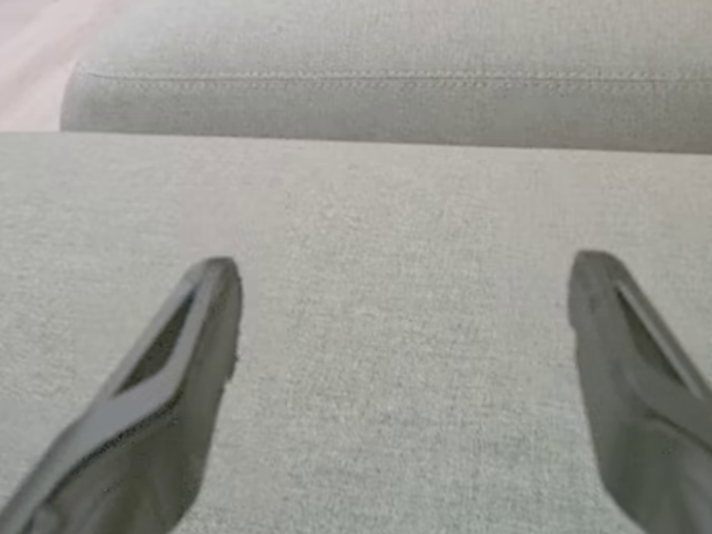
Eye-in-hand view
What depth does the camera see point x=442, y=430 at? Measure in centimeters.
23.3 cm.
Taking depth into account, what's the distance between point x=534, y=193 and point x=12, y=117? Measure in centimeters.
123.0 cm.
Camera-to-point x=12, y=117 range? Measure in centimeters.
135.9 cm.
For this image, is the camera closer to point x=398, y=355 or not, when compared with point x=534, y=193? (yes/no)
Yes.
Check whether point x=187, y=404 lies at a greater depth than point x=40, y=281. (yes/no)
No.
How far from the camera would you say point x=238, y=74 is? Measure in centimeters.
57.7 cm.
